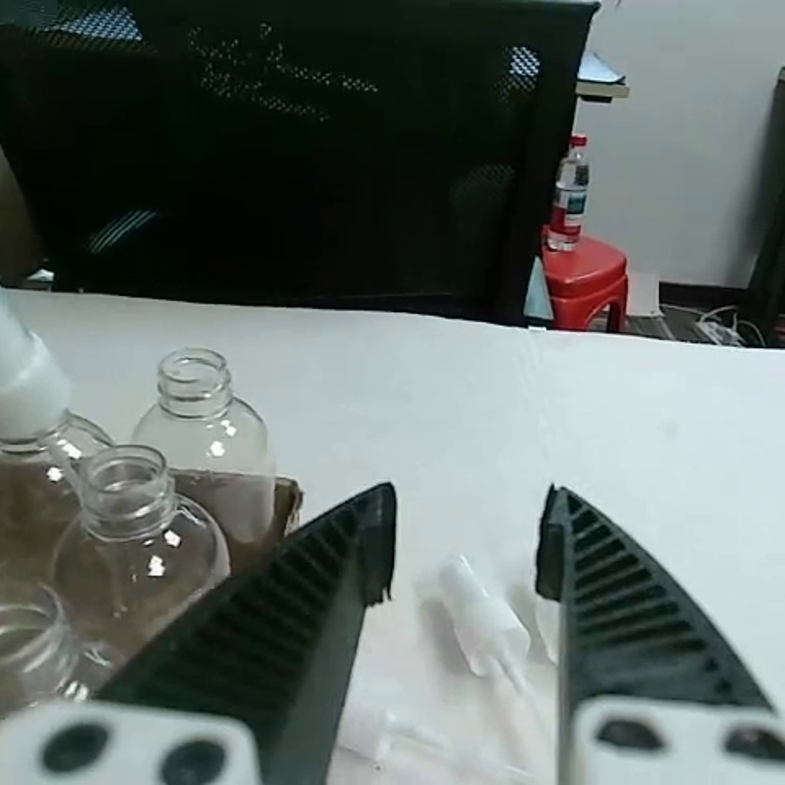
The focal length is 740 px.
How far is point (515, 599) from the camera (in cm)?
28.3
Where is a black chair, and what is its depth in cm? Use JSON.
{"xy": [311, 148], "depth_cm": 53.9}
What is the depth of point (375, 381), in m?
0.406
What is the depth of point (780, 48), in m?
1.475
